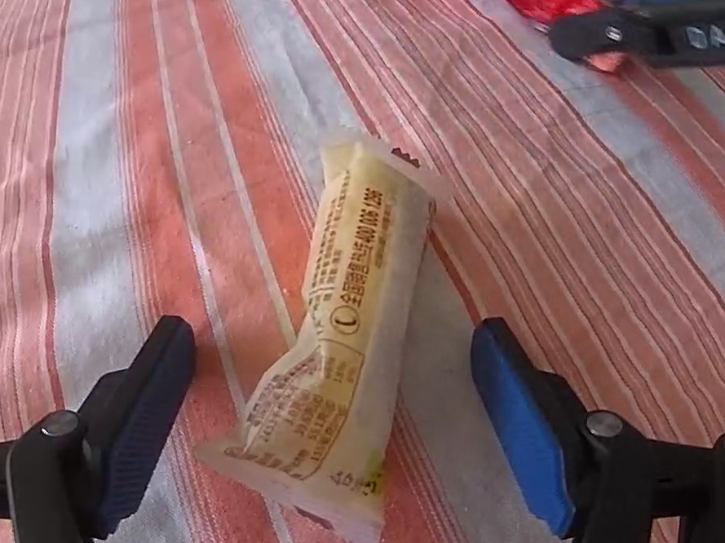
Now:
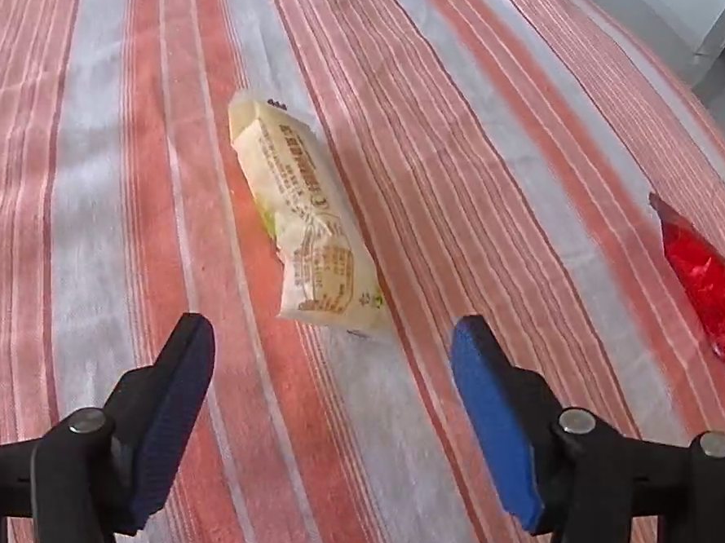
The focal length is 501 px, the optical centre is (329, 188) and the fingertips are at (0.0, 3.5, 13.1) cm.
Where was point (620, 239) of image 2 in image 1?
out of view
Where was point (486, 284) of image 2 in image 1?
[632, 342]
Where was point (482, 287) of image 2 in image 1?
[628, 347]
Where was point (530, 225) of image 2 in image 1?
[668, 242]
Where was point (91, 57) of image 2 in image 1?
[82, 131]
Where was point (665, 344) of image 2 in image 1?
out of view
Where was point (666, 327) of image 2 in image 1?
out of view
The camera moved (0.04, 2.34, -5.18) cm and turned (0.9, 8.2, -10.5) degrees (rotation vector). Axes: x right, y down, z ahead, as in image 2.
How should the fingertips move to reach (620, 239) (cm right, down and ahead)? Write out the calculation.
In image 1: out of view, so can't triangulate
Depth ≈ 21.5 cm
Right of the camera ≈ 14.2 cm
Down from the camera ≈ 2.5 cm
From the fingertips = (right, down, depth) - fingertips = (14.2, 2.5, 21.5) - (0.0, 3.5, 13.1) = (14.2, -1.0, 8.4) cm
Between the fingers? no
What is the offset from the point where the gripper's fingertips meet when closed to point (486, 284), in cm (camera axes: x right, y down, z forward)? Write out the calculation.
In image 1: (632, 342)
Lens distortion: too large to triangulate
Depth ≈ 18.0 cm
Right of the camera ≈ 5.9 cm
Down from the camera ≈ 3.6 cm
From the fingertips = (right, down, depth) - fingertips = (5.9, 3.6, 18.0) - (0.0, 3.5, 13.1) = (5.9, 0.1, 4.9) cm
Between the fingers? no
